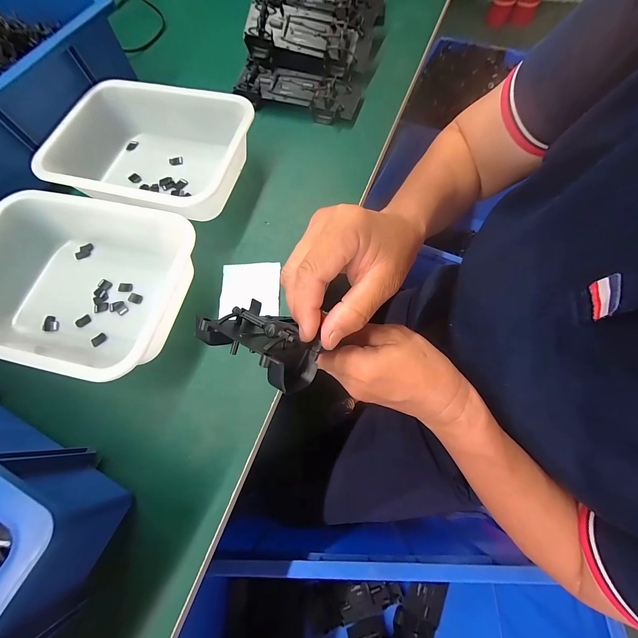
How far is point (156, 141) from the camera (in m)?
0.340
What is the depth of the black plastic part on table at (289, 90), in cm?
43.5
